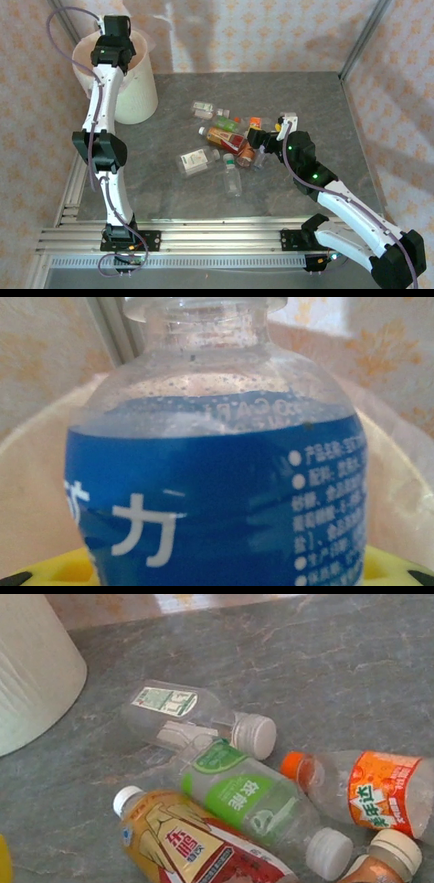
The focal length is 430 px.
What's the offset between my fingertips and the red-and-yellow-labelled bottle @ x=197, y=865, per axis of my own frame (centimeters)?

1.8 cm left, 15.6 cm down and 13.7 cm forward, relative to the hand.

Should you shift left or right to be lined up with the orange-labelled bottle @ x=379, y=793?

The orange-labelled bottle @ x=379, y=793? right.

Please say distance from gripper finger tip until the green-labelled bottle @ x=246, y=799. In centimeters, please.

About 23.3 cm.

How far away does the orange-labelled bottle @ x=379, y=793 sit from the point where this was shot (centimeters)?

Maybe 29.1 cm.

